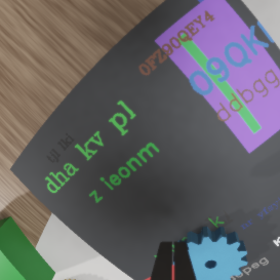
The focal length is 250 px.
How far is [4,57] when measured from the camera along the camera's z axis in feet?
0.45

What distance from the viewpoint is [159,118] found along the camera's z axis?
0.403 ft

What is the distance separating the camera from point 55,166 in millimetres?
142

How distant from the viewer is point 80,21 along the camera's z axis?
0.12 metres

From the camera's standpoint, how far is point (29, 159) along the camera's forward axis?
0.14m

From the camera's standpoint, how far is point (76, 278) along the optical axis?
0.19 metres

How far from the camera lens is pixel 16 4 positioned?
4.90 inches

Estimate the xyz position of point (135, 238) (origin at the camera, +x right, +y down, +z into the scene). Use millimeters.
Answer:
(-4, 62, 149)

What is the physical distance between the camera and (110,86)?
0.400 feet

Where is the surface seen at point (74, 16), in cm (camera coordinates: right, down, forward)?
(-3.8, -6.7, 12.2)

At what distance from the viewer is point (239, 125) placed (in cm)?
11.7

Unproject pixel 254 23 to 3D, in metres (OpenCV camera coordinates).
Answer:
(0.053, -0.056, 0.100)
